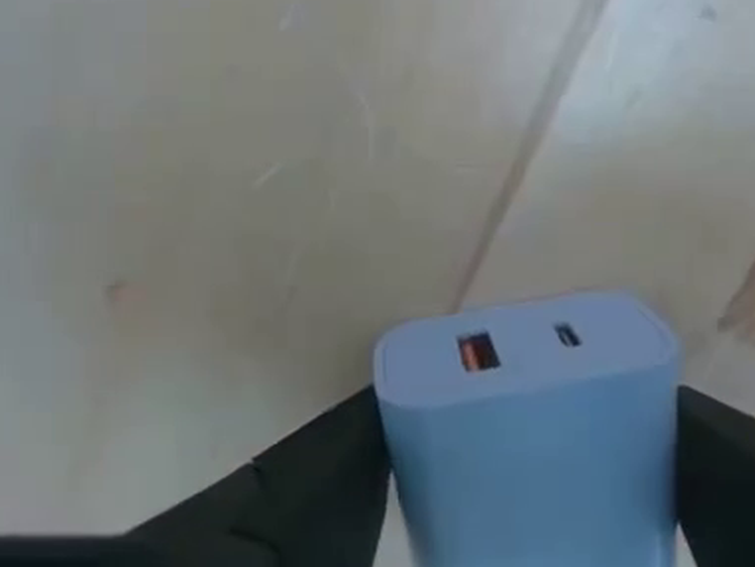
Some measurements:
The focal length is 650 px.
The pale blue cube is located 0.03m from the end effector's fingertips.
